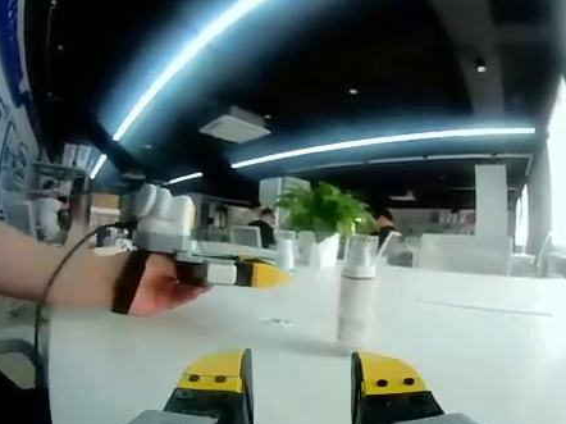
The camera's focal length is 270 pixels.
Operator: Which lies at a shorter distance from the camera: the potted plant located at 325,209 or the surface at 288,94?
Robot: The potted plant located at 325,209
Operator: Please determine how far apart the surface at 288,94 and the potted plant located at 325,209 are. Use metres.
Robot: 2.81 metres
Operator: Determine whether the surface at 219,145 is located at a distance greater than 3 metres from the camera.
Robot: Yes
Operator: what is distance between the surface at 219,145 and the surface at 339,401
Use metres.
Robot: 5.02 metres
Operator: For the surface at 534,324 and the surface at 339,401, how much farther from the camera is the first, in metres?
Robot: 0.09 metres
